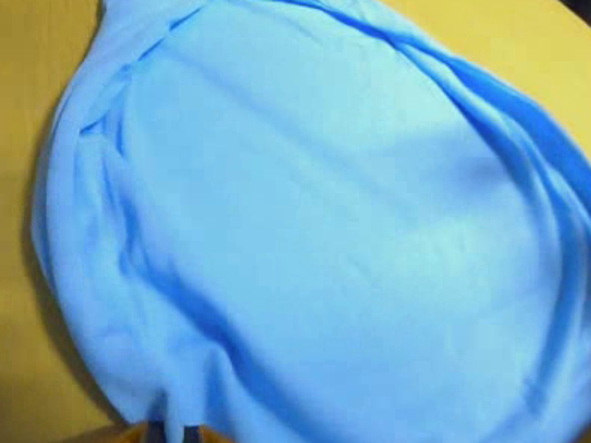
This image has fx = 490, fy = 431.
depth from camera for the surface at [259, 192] Around 19.4 centimeters.
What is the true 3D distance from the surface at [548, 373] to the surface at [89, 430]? Around 18.2 centimeters.
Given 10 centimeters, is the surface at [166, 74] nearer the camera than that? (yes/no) No.
